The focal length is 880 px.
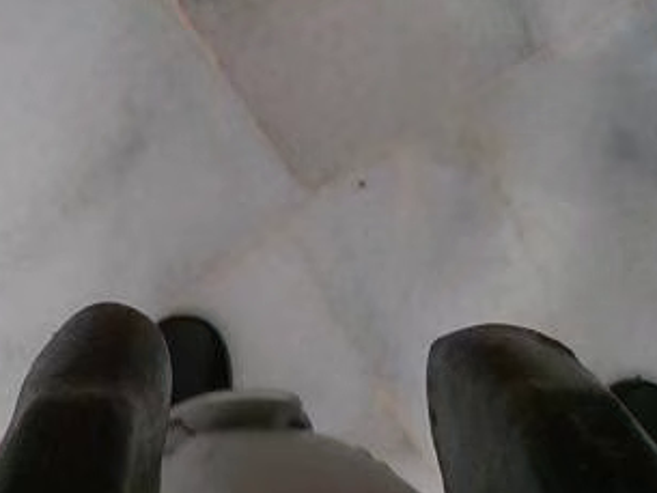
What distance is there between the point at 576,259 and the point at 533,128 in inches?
3.99

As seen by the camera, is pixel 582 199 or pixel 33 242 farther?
pixel 582 199

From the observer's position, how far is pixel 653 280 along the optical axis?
2.225 ft

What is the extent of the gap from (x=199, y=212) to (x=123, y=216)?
54 mm

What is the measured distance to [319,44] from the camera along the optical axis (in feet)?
2.121

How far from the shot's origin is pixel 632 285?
2.217ft

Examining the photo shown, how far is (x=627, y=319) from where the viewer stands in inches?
26.55

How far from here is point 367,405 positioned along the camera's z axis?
639 mm

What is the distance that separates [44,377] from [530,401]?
4.3cm

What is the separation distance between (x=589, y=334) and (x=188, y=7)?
376 mm

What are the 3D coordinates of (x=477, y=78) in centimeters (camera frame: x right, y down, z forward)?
(10.6, -12.0, 66.3)

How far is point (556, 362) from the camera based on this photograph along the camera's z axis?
9.5 cm

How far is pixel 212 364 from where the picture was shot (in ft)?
1.994

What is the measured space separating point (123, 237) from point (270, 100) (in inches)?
5.66

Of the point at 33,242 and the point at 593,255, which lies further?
the point at 593,255

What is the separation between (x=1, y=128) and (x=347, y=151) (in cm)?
24.7

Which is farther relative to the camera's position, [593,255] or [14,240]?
[593,255]

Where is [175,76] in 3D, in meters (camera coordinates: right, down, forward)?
(-0.110, -0.120, 0.630)

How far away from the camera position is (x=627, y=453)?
7.1cm

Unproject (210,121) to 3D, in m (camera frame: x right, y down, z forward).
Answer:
(-0.086, -0.088, 0.632)

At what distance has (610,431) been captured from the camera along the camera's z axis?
73 millimetres
